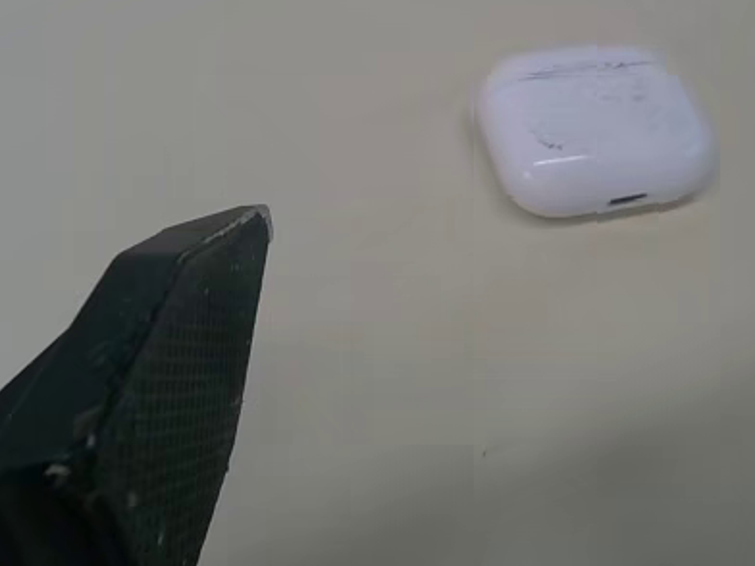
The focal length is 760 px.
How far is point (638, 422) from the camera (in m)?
0.12
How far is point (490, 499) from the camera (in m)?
0.11
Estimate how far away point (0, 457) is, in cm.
5.7
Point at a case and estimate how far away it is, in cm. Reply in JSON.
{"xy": [598, 133], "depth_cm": 15.8}
